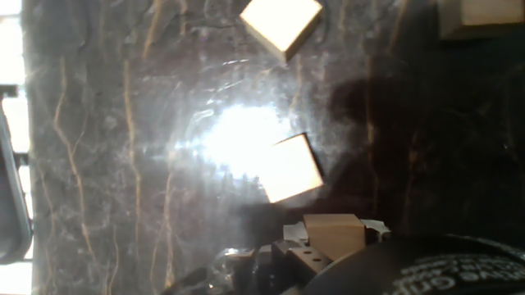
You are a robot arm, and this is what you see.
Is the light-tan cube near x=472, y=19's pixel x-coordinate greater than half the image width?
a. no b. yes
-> b
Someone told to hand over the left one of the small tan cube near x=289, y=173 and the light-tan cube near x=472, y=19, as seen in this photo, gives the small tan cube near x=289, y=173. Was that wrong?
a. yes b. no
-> b
